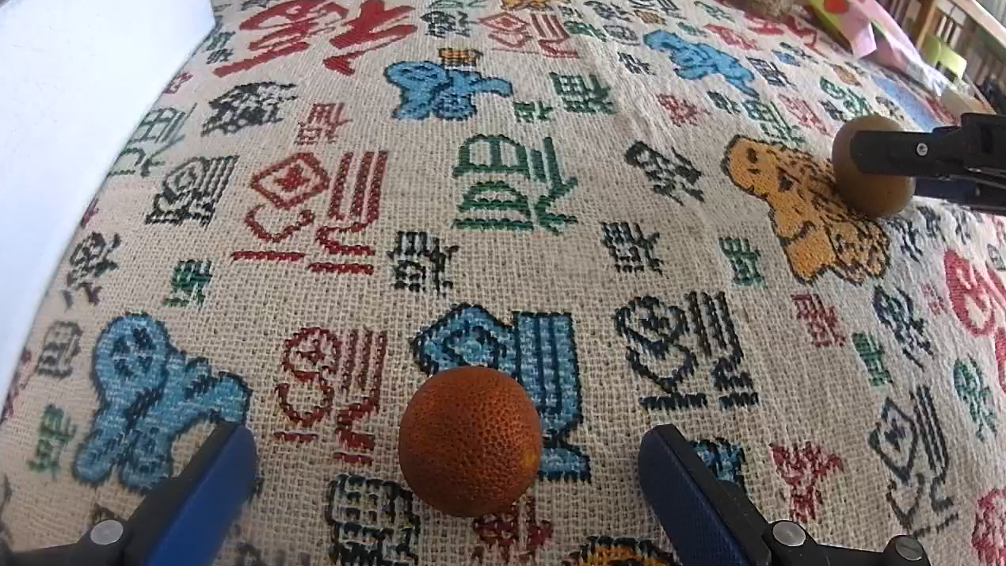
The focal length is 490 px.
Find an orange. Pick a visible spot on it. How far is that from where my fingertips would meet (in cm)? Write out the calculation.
Where the fingertips would meet: pixel (442, 421), depth: about 13.1 cm
Orange: pixel (470, 441), depth: about 8.5 cm
Forward = object depth - fingertip depth = 8.5 - 13.1 = -4.6 cm
Right of the fingertips: about 0.5 cm
Down from the fingertips: about -0.8 cm
Distance = sqrt(forward^2 + right^2 + down^2) = sqrt((-4.6)^2 + 0.5^2 + (-0.8)^2) = 4.7 cm
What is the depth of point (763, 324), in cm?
13.1
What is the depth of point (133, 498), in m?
0.10
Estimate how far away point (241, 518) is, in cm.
10.0
